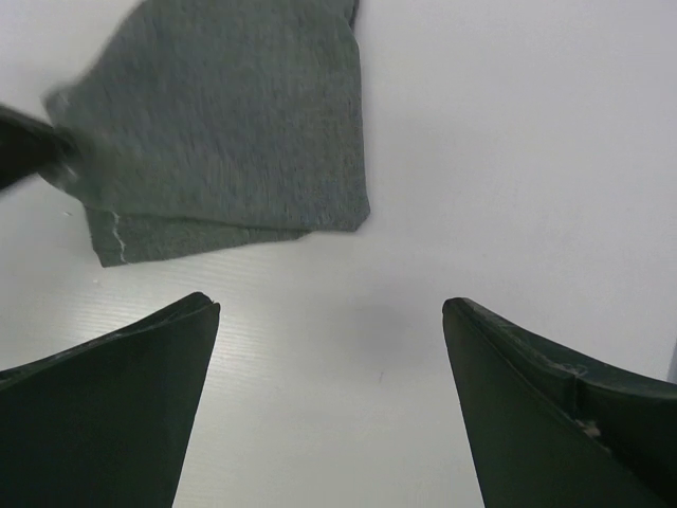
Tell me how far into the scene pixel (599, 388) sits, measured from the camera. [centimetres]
roughly 6.6 centimetres
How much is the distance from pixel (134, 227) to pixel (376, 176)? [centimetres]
roughly 20.4 centimetres
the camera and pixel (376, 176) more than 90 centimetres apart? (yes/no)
no
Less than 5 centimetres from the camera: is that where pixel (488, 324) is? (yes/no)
no
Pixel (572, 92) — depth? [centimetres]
roughly 40.0 centimetres
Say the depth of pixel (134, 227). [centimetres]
roughly 32.4 centimetres
